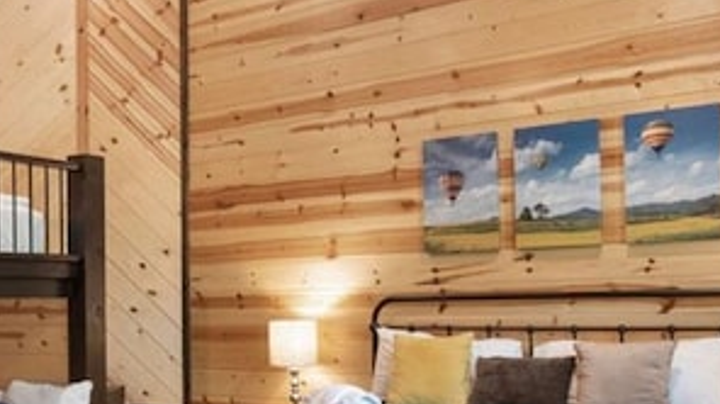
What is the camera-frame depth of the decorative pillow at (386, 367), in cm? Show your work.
Opposite edges: (419, 331), (376, 394)
Actual size across the line of sight ≈ 35.1 cm
Size in the image = √((419 − 376)² + (394 − 331)²) = 76 px
Focal length ≈ 900 px
Distance = focal length × actual size ÷ size in the image = 900 × 35.1 ÷ 76 = 415.7 cm
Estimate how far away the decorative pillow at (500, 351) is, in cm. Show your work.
Opposite edges: (472, 357), (523, 349)
Actual size across the line of sight ≈ 22.9 cm
Size in the image = √((523 − 472)² + (357 − 349)²) = 52 px
Distance = focal length × actual size ÷ size in the image = 900 × 22.9 ÷ 52 = 396.3 cm
